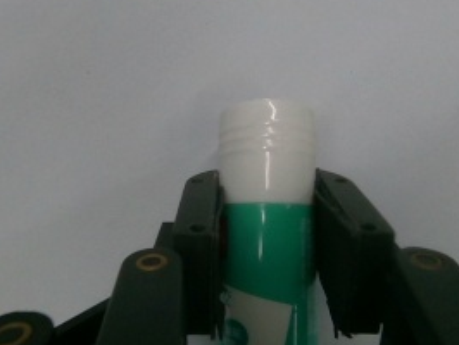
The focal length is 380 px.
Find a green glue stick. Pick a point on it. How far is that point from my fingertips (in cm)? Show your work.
Where the fingertips would meet: pixel (258, 206), depth ≈ 11.4 cm
Green glue stick: pixel (268, 131), depth ≈ 7.9 cm
Ahead = object depth - fingertip depth = 7.9 - 11.4 = -3.5 cm
Right of the fingertips ≈ -0.1 cm
Down from the fingertips ≈ -1.8 cm
Straight-line distance = √(ahead² + right² + down²) = √((-3.5)² + (-0.1)² + (-1.8)²) = 3.9 cm
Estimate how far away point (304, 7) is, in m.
0.129
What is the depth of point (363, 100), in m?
0.122
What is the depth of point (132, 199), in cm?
11.9
